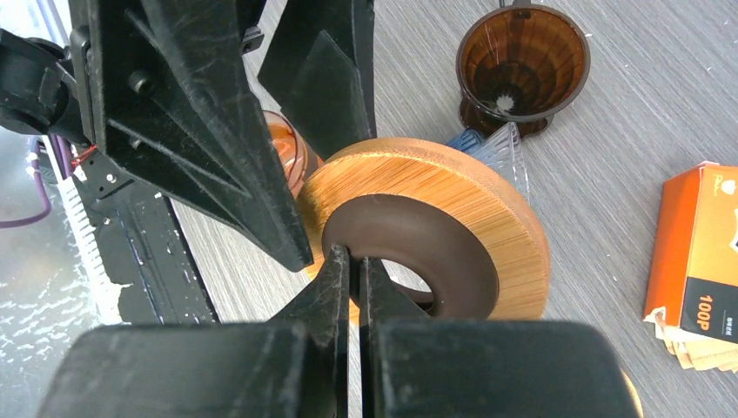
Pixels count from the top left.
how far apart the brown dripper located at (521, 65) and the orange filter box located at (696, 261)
0.221 m
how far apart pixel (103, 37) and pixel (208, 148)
0.039 m
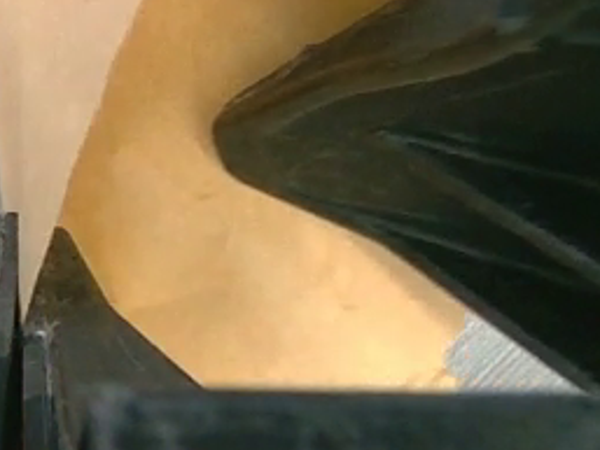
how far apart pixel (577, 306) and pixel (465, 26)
0.043 m
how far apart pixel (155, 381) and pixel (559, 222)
0.054 m
